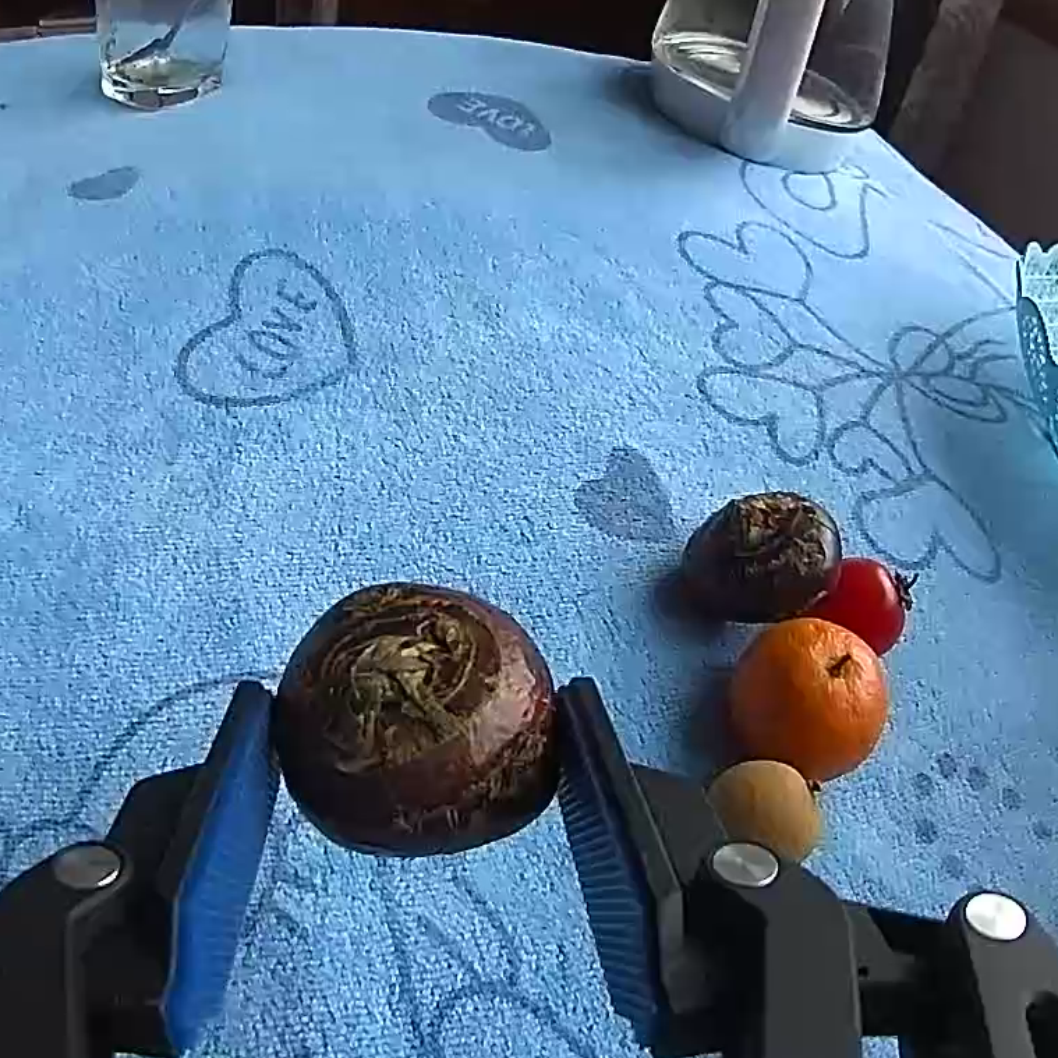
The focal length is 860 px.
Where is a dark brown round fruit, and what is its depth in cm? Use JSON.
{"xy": [411, 724], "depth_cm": 10.3}
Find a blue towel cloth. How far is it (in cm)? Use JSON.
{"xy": [2, 423], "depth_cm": 23.2}
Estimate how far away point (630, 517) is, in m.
0.242
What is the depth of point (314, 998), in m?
0.139
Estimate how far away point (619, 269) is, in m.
0.335
